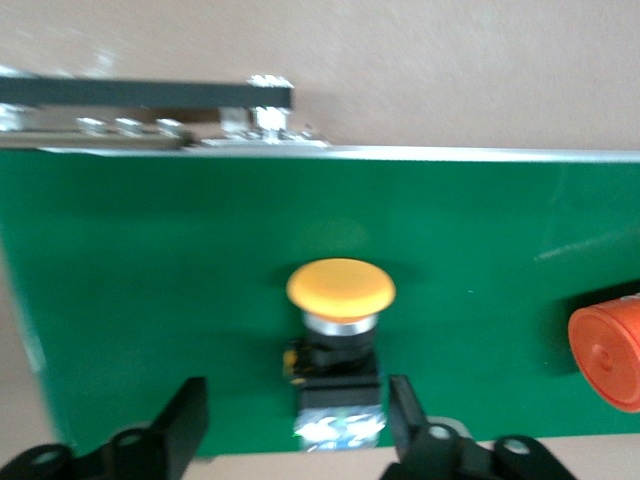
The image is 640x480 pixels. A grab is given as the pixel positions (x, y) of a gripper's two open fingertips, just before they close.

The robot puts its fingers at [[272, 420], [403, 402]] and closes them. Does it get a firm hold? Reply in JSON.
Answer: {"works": true}

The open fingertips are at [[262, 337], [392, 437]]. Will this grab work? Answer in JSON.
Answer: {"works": true}

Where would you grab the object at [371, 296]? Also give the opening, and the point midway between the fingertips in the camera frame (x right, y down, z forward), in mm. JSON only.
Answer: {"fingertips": [[248, 324], [425, 365]], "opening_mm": 82, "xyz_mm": [7, 45, 170]}

